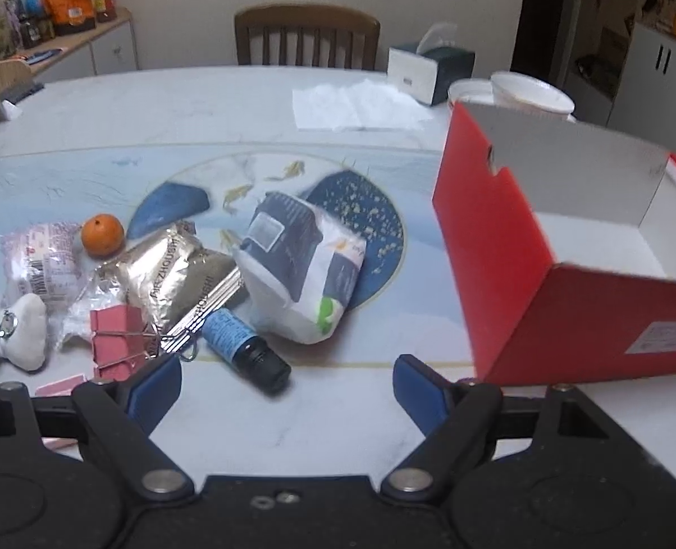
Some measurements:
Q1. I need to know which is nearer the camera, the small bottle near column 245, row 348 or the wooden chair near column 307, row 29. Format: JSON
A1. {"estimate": "small bottle"}

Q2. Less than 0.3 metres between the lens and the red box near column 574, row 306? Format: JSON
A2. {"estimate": true}

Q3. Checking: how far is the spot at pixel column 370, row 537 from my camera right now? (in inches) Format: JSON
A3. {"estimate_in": 1.9}

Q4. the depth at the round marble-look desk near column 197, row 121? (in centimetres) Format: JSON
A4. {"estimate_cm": 50.8}

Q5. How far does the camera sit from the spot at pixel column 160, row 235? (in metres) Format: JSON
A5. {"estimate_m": 0.287}

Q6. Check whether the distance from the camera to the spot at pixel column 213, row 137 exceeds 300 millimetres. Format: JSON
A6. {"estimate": true}

